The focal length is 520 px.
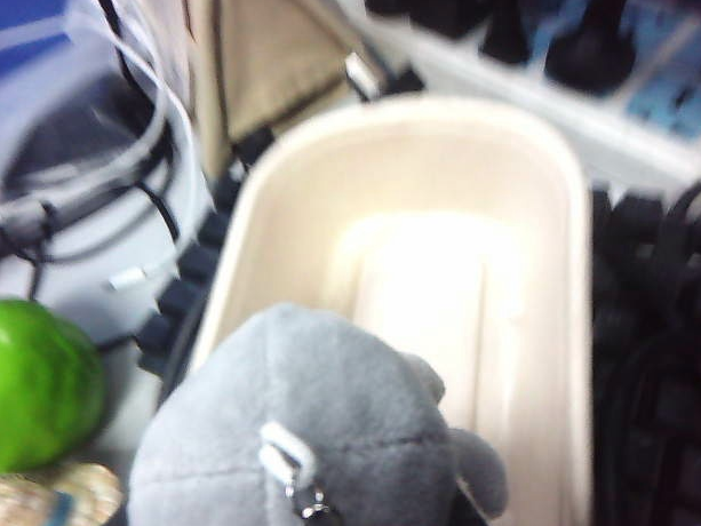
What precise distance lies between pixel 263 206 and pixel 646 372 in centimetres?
14.1

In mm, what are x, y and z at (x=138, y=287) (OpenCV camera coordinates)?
(-118, 14, 293)

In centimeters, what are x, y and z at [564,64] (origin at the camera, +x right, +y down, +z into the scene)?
(10.4, -9.6, 25.2)

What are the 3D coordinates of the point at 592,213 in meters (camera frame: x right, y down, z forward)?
(0.094, -0.019, 0.202)

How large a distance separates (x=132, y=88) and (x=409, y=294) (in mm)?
223

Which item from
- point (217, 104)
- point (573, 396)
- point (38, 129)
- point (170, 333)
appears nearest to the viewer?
point (573, 396)

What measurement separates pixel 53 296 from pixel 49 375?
11.1 cm

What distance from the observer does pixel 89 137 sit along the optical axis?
0.319 meters

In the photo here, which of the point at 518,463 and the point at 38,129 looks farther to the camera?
the point at 38,129

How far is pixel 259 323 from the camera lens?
91mm

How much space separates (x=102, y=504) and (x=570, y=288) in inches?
7.00

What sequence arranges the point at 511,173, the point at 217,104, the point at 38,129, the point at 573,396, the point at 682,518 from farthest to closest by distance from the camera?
the point at 38,129 → the point at 217,104 → the point at 511,173 → the point at 682,518 → the point at 573,396

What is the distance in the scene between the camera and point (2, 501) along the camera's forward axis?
0.176m

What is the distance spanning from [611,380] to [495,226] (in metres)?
0.071

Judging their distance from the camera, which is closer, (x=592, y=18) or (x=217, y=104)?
(x=592, y=18)

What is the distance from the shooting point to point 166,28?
29.5cm

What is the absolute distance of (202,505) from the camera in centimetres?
7.4

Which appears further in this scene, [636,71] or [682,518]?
[636,71]

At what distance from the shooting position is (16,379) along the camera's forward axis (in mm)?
200

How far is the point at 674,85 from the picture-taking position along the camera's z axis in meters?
0.245

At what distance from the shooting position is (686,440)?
0.528 ft

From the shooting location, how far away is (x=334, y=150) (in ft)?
0.643

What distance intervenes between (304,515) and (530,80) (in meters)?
0.257
